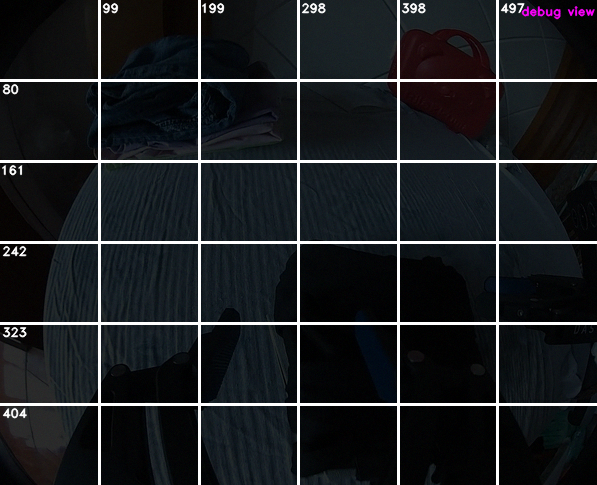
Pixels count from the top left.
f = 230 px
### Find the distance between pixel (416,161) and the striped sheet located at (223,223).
32.0 centimetres

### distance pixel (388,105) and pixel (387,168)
28.4 centimetres

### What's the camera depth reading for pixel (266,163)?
26.7 centimetres

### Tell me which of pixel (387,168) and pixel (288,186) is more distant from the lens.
Pixel (387,168)

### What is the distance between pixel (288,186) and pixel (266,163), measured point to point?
4.6 centimetres

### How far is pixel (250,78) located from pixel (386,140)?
24.5 centimetres

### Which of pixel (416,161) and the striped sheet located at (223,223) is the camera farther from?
Pixel (416,161)

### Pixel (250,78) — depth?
25.0 centimetres

